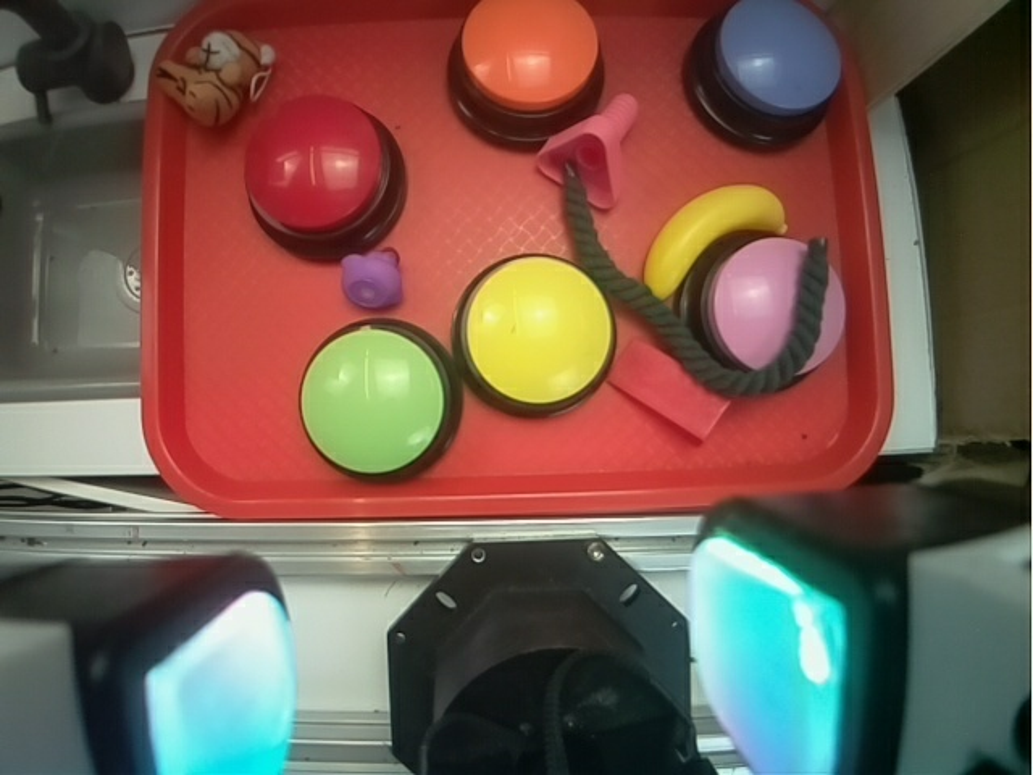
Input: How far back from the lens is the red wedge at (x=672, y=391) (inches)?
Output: 11.1 in.
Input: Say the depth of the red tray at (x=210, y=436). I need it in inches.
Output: 11.3 in.
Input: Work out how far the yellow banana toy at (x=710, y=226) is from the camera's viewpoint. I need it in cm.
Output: 26.9 cm.
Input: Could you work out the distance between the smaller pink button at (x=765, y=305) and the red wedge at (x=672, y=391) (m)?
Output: 0.062 m.
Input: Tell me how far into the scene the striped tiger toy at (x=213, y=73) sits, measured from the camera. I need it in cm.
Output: 26.7 cm.
